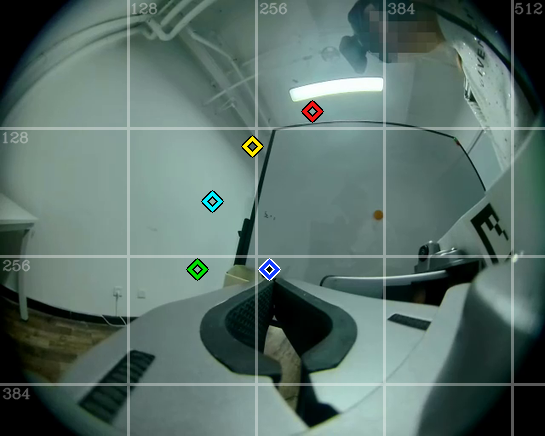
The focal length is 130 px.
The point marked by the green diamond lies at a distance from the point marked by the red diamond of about 3.31 meters.
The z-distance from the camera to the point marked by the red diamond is 2.02 meters.
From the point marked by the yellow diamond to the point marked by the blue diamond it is 2.91 meters.
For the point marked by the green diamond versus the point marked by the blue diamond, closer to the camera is the point marked by the blue diamond.
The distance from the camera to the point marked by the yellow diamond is 2.62 meters.
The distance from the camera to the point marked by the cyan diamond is 1.76 meters.
